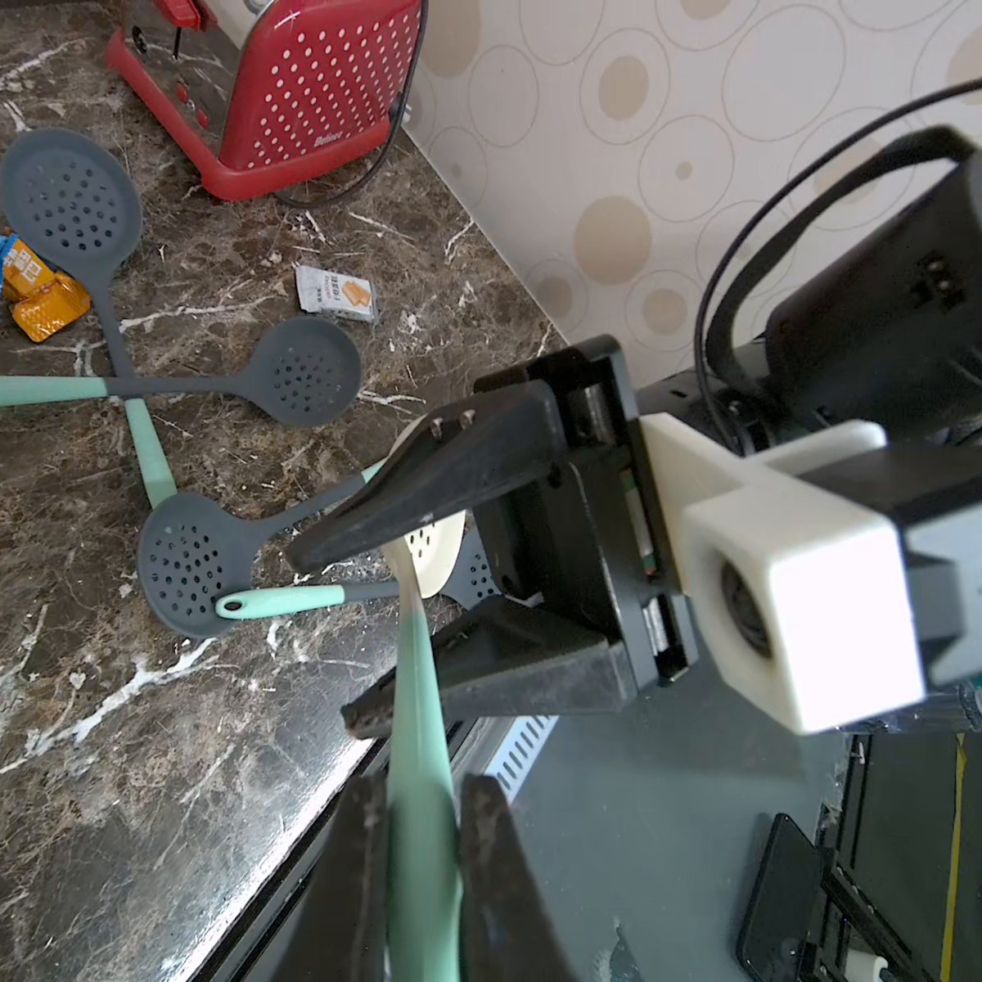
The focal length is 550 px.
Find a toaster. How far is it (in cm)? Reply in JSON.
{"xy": [271, 83], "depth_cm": 47.1}
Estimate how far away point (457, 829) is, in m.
0.084
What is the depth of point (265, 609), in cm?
43.2
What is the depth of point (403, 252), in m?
0.665
